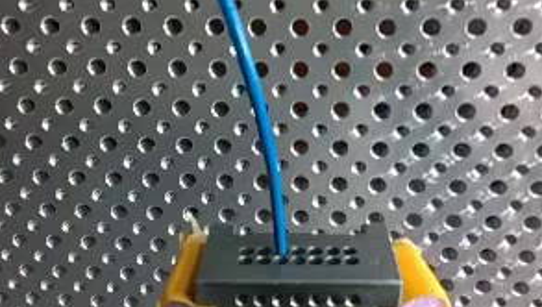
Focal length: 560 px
- the perforated metal table at <496, 124> distance to camera: 26.9 cm
- camera-to-point <320, 85> distance: 27.7 cm
- depth at point <295, 98>: 27.6 cm
- true distance the perforated metal table at <496, 124> to point <30, 34>: 23.1 cm
- point <15, 158> depth: 30.6 cm
- point <457, 169> camera depth: 28.0 cm
